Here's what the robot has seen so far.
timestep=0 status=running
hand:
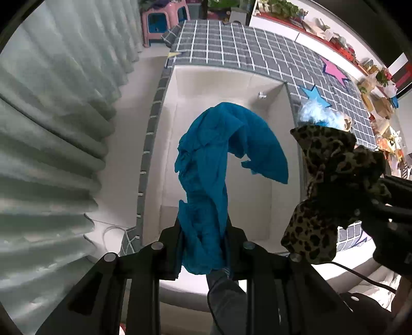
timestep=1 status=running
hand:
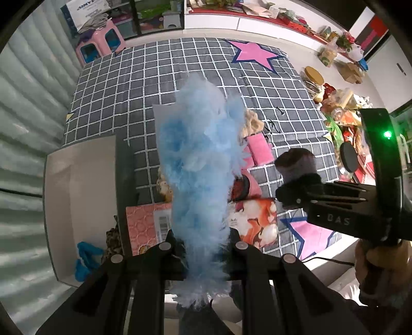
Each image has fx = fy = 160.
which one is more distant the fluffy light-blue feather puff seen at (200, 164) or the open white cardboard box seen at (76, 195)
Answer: the open white cardboard box
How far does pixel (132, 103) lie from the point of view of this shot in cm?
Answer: around 35 cm
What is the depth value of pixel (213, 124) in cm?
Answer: around 8 cm
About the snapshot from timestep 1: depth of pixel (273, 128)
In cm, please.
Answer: around 36 cm
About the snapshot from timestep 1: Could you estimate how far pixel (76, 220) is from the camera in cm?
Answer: around 28 cm
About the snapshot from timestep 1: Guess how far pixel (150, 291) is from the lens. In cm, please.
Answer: around 5 cm
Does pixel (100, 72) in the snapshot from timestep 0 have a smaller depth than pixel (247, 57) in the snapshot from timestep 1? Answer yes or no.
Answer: no
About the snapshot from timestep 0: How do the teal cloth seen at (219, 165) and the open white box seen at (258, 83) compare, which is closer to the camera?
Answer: the teal cloth
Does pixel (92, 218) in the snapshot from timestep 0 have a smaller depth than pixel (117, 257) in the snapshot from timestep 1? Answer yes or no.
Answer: no
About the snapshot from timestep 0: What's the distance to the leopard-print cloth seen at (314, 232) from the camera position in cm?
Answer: around 10 cm
